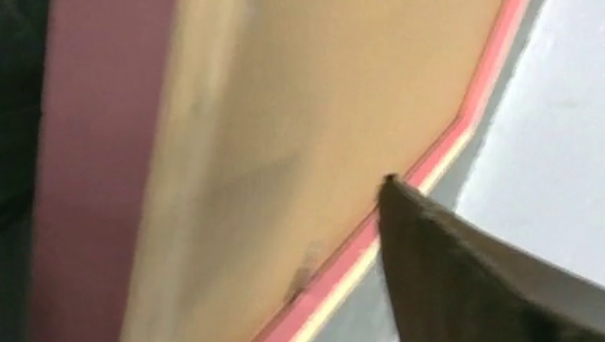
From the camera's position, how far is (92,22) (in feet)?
0.259

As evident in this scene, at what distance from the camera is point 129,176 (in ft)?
0.285

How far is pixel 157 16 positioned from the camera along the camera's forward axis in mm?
75

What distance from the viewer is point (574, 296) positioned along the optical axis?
0.090 meters

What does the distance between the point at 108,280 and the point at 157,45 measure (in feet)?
0.121

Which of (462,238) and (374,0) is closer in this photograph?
(462,238)

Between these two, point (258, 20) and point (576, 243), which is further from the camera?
point (576, 243)

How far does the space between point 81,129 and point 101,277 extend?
2.3 centimetres

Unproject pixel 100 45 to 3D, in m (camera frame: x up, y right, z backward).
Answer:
(0.015, -0.025, -0.080)

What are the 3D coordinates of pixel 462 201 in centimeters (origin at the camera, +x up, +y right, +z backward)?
(-2.7, 14.5, -64.6)

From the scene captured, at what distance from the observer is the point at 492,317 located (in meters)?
0.092

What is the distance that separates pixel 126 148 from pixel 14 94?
2.12 inches

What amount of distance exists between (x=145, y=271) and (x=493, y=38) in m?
0.293

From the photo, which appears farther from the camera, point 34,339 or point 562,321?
point 34,339

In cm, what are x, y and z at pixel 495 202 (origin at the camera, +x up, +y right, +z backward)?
(-2.7, 17.1, -63.4)

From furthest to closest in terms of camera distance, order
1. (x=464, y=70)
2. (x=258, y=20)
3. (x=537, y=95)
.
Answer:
(x=537, y=95), (x=464, y=70), (x=258, y=20)

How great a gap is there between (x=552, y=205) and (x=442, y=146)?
12.44 inches

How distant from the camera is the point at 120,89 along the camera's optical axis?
0.268ft

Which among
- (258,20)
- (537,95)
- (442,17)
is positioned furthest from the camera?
(537,95)

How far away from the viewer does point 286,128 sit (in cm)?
16.4

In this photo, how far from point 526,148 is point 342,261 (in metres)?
0.399

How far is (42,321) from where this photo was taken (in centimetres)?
10.3

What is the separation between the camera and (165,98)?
80 millimetres
